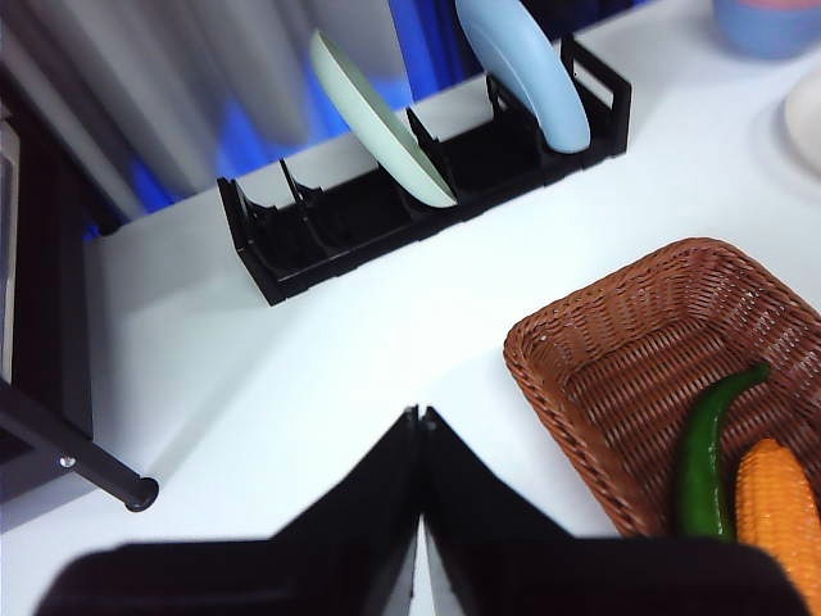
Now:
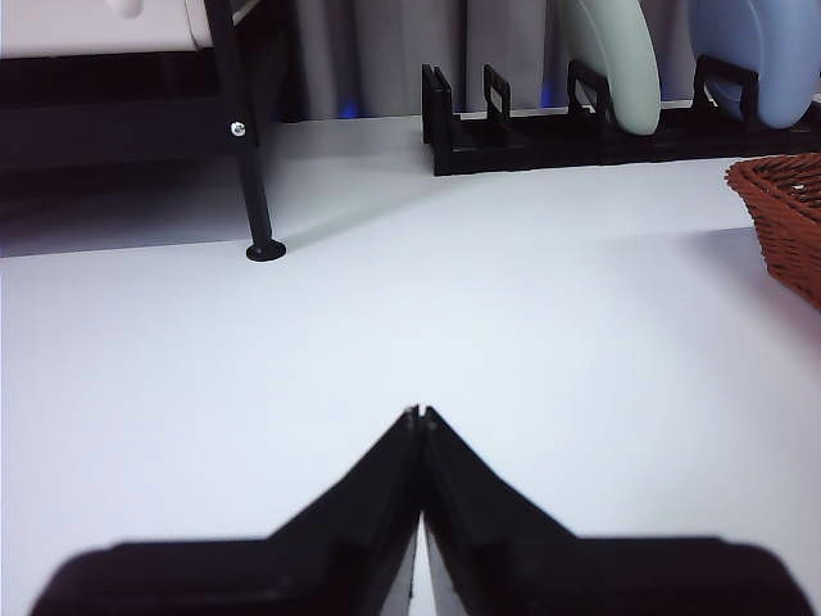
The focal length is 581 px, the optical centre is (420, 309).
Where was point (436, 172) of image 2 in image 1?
[271, 302]
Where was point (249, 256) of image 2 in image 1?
[130, 510]
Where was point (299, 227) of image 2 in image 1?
[162, 444]
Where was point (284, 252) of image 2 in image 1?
[158, 489]
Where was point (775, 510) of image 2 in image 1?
out of view
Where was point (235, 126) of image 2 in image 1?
[63, 461]
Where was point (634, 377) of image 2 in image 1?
hidden
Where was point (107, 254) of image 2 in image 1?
[5, 537]
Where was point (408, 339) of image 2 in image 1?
hidden
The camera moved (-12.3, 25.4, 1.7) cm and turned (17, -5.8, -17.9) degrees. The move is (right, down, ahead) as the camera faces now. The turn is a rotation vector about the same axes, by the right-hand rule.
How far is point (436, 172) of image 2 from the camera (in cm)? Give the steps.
Same point in image 1: (271, 302)
Lens distortion: small
Without the rotation = (271, 302) rotated by (-17, 5.8, 17.9) degrees = (311, 437)
Parallax in y = 437 - 172 = 265 px
Pixels from centre = 437 - 309 = 128 px
Depth = (focal length * move down - pixels from centre * move ahead) / parallax = (581 * 25.4 - 128 * 1.7) / 265 = (14757.4 - 217.6) / 265 = 14539.8 / 265 = 54.9 cm
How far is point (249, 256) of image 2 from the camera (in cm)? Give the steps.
Same point in image 1: (130, 510)
Lens distortion: small
Without the rotation = (130, 510) rotated by (-17, 5.8, 17.9) degrees = (89, 605)
Parallax in y = 605 - 256 = 349 px
Pixels from centre = 605 - 309 = 296 px
Depth = (focal length * move down - pixels from centre * move ahead) / parallax = (581 * 25.4 - 296 * 1.7) / 349 = (14757.4 - 503.2) / 349 = 14254.2 / 349 = 40.8 cm
